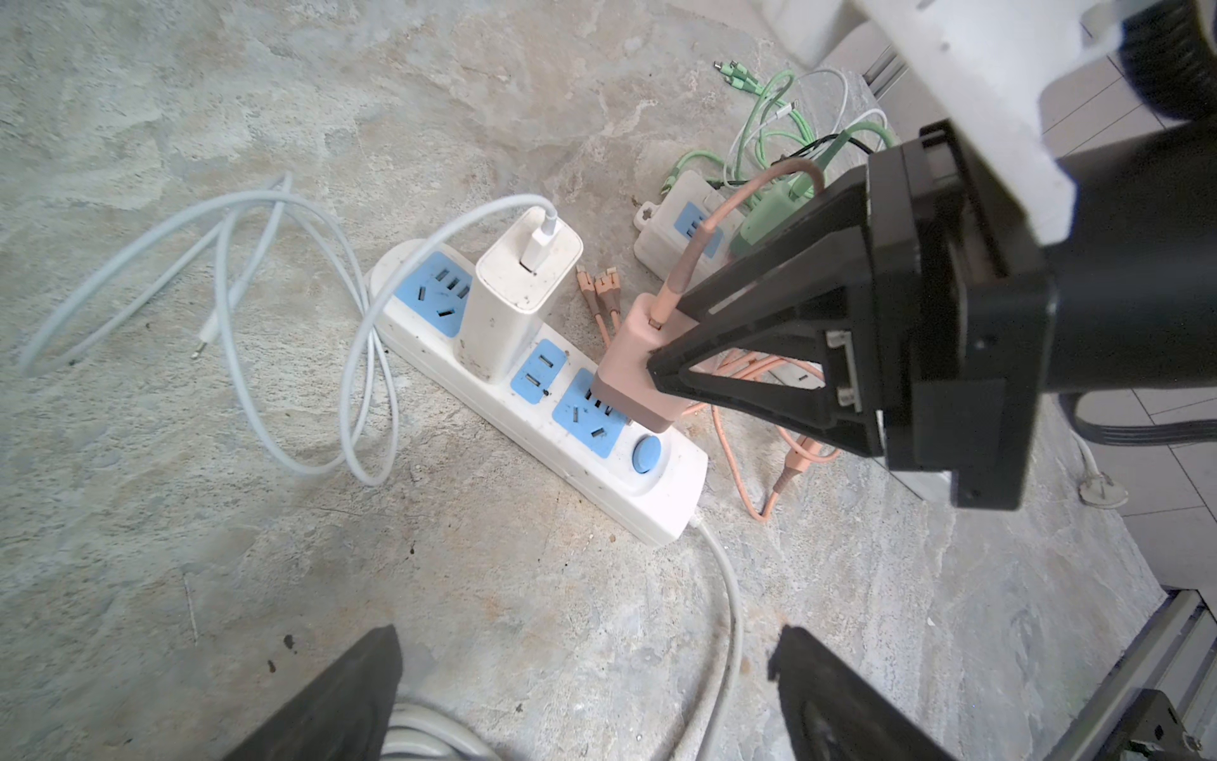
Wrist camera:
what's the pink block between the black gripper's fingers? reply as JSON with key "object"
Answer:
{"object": "charger"}
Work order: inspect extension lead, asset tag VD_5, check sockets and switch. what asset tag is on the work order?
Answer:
VD_5
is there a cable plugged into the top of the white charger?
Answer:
Yes, a white cable is plugged into its top.
Give the depth of the white power strip located at (658, 508) relative to the camera. [centimeters] A rough figure will do. Say it as you would aloud.
Answer:
Twenty-one centimetres
Which one is more distant from the lens: the white charger located at (520, 290) or the plug located at (632, 368)?
Answer:
The plug
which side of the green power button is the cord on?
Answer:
The button is blue, not green.
